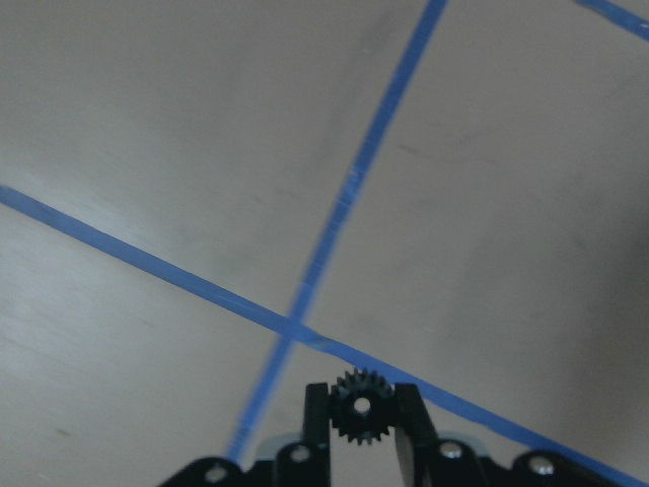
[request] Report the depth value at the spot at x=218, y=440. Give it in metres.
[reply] Looks like 0.273 metres.
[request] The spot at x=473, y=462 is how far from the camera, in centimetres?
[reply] Its depth is about 10.7 centimetres.
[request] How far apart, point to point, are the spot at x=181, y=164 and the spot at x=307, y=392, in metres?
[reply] approx 0.165 metres
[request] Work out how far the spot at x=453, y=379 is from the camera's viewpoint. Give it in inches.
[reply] Maybe 10.8 inches.
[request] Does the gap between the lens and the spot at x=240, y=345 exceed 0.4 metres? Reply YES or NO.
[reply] NO
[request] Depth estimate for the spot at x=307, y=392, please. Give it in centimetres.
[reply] Close to 14.7 centimetres.
